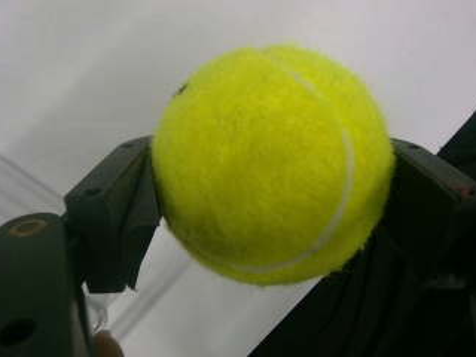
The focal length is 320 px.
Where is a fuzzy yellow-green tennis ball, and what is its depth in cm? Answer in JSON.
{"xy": [272, 149], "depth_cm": 6.0}
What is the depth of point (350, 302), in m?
0.315
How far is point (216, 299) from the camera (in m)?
0.228
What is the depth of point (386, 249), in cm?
30.9
